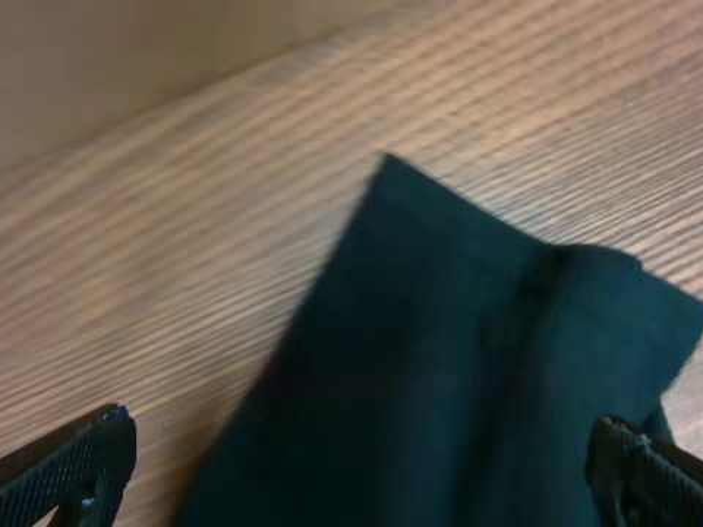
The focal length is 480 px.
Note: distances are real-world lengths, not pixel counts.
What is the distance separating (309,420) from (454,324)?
0.07 metres

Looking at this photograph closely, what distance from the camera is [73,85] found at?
173 mm

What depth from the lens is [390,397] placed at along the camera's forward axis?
0.573ft

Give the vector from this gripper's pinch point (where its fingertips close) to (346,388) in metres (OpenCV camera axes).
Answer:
(-0.004, 0.012, 0.082)

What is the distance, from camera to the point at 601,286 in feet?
0.57

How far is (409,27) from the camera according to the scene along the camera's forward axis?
8.20 inches

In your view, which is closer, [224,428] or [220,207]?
[224,428]

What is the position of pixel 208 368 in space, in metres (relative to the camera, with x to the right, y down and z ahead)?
(-0.055, 0.040, 0.185)

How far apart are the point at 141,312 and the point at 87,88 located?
8.7 cm

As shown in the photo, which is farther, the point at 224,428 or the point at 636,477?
the point at 224,428

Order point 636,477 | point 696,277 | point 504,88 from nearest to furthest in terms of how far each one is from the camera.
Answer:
point 636,477 < point 696,277 < point 504,88

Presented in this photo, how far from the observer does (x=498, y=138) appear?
19.3 cm

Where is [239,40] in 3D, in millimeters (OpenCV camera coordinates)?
(-44, -87, 186)

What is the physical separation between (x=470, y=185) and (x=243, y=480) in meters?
0.14

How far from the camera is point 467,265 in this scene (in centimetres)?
18.2

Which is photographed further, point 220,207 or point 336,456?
point 220,207

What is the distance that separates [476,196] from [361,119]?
59 millimetres

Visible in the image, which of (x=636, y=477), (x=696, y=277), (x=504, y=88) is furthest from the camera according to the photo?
(x=504, y=88)

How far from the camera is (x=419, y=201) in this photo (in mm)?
190

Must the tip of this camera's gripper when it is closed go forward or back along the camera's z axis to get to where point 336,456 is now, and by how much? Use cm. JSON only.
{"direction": "forward", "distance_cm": 7.7}

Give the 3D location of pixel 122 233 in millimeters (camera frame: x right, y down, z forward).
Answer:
(-96, -13, 202)

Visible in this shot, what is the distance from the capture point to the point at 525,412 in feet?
0.55

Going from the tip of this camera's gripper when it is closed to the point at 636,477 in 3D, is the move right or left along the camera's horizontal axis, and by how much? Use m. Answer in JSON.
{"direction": "right", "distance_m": 0.046}

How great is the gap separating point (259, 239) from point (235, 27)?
8.1 centimetres

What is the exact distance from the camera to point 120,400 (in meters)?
0.19

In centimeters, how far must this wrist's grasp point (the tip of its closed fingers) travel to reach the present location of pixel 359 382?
8.3

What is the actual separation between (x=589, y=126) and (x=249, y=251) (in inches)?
5.77
